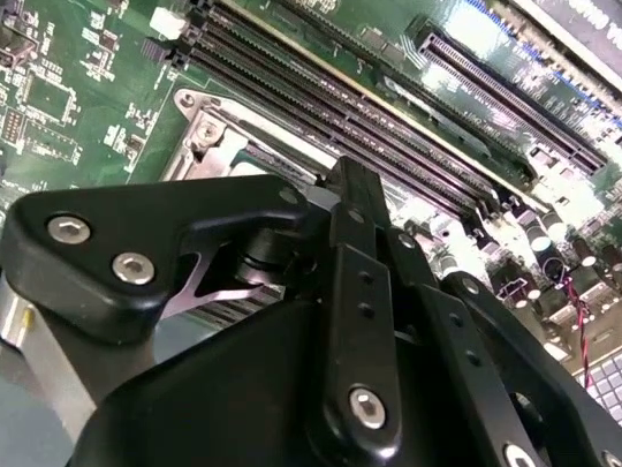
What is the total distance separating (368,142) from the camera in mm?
181

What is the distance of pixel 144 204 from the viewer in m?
0.086

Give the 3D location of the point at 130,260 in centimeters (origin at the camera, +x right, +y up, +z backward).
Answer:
(-2.9, -0.4, -7.3)

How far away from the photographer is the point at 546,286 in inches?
8.86

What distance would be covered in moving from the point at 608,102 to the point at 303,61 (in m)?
0.095

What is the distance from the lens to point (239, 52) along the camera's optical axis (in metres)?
0.155

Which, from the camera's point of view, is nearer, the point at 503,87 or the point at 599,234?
the point at 503,87

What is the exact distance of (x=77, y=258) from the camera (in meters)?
0.069

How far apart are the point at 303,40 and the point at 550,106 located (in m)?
0.100

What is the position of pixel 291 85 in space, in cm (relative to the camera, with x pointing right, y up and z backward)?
(-0.7, 5.3, -16.2)

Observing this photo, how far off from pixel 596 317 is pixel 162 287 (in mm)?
217

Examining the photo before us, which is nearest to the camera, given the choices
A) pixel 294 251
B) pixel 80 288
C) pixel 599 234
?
pixel 80 288

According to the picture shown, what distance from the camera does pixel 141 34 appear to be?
15.7 cm

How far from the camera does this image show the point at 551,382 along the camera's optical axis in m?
0.093

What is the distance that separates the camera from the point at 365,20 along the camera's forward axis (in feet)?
0.494

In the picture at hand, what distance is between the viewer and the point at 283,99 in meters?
0.166

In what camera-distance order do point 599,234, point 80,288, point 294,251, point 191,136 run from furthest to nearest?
point 599,234, point 191,136, point 294,251, point 80,288

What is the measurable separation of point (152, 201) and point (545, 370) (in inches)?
3.44

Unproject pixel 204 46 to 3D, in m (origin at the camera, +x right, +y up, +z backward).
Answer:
(-0.037, 0.066, -0.158)

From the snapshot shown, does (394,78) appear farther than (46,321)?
Yes

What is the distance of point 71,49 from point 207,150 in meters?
0.059

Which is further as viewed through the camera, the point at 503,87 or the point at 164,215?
the point at 503,87
